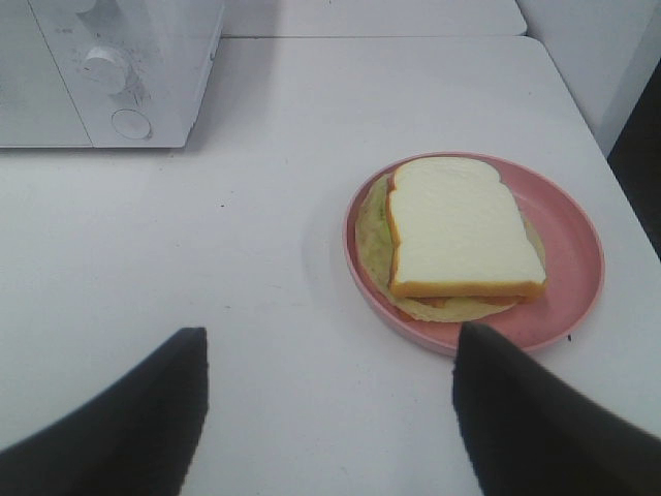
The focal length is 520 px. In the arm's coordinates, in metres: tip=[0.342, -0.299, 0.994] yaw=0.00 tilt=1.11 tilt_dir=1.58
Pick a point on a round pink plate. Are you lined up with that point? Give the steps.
Round pink plate: at (574, 254)
Going straight down, the gripper lands: below the image
Offset right in the image ≈ 0.208 m
Offset up in the image ≈ 0.219 m
Image right, in the arm's axes = (cos(yaw), sin(yaw)) = (cos(0.00), sin(0.00)) = (1.000, 0.000)
Image up, in the arm's axes = (-sin(yaw), cos(yaw)) = (0.000, 1.000)
Move = offset right · image right + offset up · image up = 0.208 · (1.000, 0.000) + 0.219 · (0.000, 1.000) = (0.208, 0.219) m
Goal = tip + move = (0.342, -0.299) + (0.208, 0.219) = (0.550, -0.080) m
Length of the move = √(0.208² + 0.219²) = 0.302 m
Lined up (within 0.02 m)? 0.302 ≥ 0.02, so no
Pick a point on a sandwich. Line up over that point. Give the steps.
Sandwich: at (459, 233)
Going straight down, the gripper lands: below the image
Offset right in the image ≈ 0.103 m
Offset up in the image ≈ 0.209 m
Image right, in the arm's axes = (cos(yaw), sin(yaw)) = (cos(0.00), sin(0.00)) = (1.000, 0.000)
Image up, in the arm's axes = (-sin(yaw), cos(yaw)) = (0.000, 1.000)
Move = offset right · image right + offset up · image up = 0.103 · (1.000, 0.000) + 0.209 · (0.000, 1.000) = (0.103, 0.209) m
Goal = tip + move = (0.342, -0.299) + (0.103, 0.209) = (0.445, -0.090) m
Length of the move = √(0.103² + 0.209²) = 0.233 m
Lined up to begin with (within 0.02 m)? 0.233 ≥ 0.02, so no
